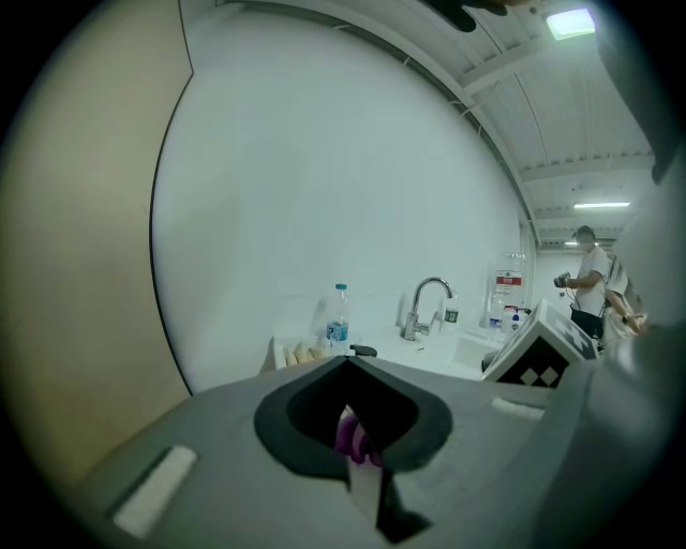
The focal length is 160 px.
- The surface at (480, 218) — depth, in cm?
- 101.8 cm
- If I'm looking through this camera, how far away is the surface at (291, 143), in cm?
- 43.0 cm
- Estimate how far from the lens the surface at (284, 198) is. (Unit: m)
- 0.440 m
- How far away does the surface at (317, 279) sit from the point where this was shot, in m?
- 0.498 m
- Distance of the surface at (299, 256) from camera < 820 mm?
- Yes
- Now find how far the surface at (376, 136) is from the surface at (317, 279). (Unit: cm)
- 65.4 cm
